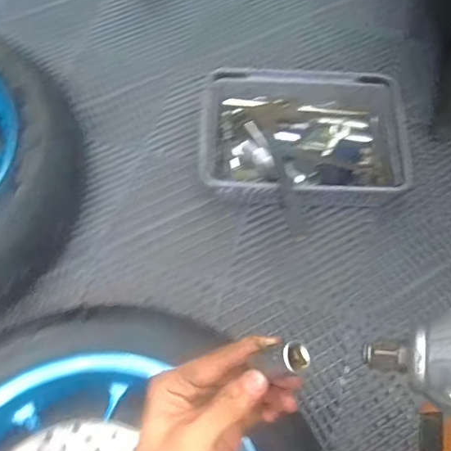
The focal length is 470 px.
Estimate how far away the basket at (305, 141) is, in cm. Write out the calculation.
Edges: (199, 131), (408, 134)
Actual size ≈ 33.8 cm
Size in the image = √((408 − 199)² + (134 − 131)²) = 209 px
Depth = focal length × actual size ÷ size in the image = 470 × 33.8 ÷ 209 = 76.0 cm
